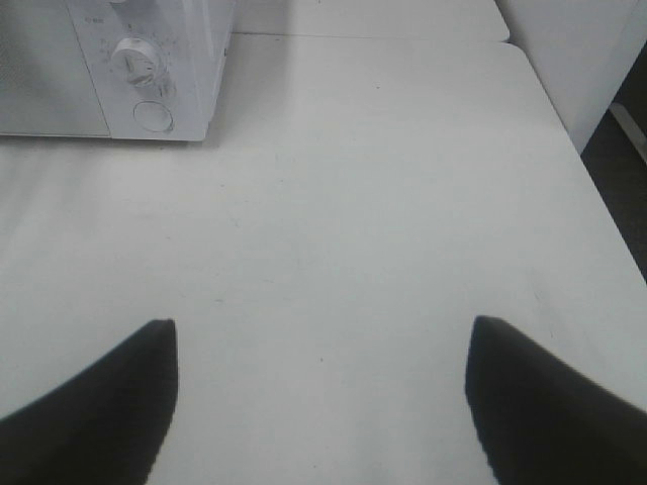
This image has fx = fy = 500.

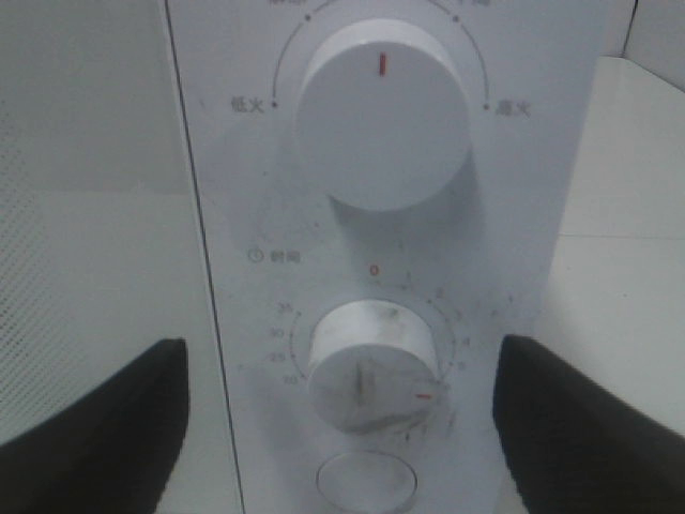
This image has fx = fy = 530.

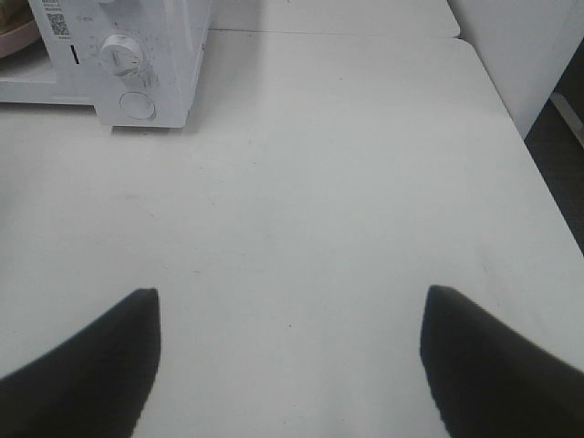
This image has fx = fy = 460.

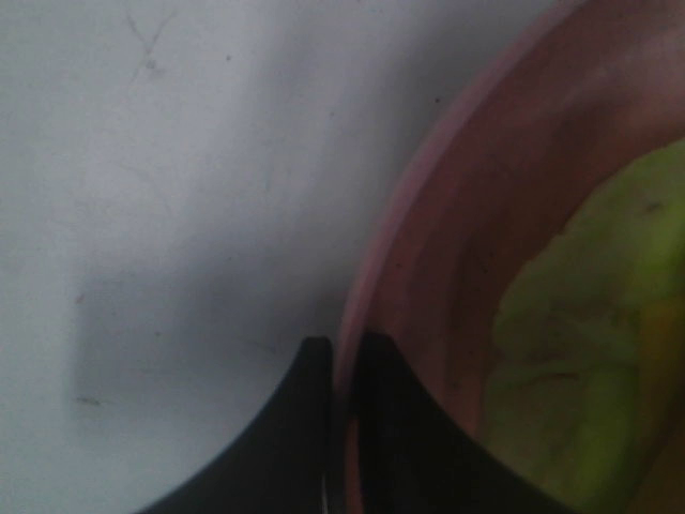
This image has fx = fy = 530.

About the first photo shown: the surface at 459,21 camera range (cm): 72.5
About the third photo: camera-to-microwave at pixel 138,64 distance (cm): 43.2
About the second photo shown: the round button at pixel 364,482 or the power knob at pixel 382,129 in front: power knob
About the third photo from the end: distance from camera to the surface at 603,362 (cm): 30.8
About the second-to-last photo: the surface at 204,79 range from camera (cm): 59.7
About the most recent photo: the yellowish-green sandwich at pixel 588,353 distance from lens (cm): 12.1
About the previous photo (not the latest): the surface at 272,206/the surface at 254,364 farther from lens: surface at 272,206
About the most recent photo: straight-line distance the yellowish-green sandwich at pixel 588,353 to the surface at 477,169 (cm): 4.8
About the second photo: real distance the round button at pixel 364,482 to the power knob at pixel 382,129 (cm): 13.7
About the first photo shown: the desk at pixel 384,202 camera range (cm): 48.5
